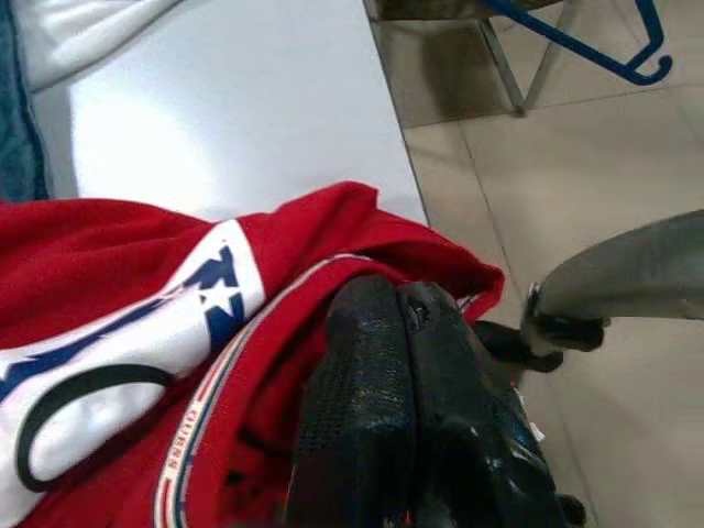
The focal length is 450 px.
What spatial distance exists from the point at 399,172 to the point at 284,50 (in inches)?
3.96

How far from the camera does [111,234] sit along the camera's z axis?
0.505 ft

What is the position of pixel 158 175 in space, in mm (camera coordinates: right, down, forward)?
(-95, -45, 213)

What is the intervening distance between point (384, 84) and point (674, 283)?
343 millimetres

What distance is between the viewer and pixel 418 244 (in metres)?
0.14

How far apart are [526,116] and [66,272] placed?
1170mm

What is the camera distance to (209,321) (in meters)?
0.13

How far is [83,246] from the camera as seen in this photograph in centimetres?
15.0

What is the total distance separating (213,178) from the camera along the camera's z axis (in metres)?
0.21

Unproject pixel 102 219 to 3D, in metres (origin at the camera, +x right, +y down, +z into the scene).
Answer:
(-0.090, -0.018, 0.158)

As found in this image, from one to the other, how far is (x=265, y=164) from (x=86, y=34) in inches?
5.24

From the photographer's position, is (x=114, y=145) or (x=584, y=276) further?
(x=584, y=276)

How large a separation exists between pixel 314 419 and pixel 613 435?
1.01m

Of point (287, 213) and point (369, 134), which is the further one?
point (369, 134)

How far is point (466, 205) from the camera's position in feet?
3.34

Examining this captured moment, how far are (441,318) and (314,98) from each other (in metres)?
0.19

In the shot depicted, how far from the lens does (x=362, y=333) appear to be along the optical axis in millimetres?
68

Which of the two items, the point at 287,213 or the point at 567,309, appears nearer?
the point at 287,213

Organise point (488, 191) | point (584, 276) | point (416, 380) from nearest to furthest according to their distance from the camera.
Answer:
point (416, 380), point (584, 276), point (488, 191)

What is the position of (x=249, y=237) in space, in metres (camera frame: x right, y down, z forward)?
(-0.034, -0.010, 0.142)

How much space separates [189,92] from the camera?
9.16 inches

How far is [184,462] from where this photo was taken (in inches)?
4.26

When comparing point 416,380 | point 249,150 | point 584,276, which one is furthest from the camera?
point 584,276
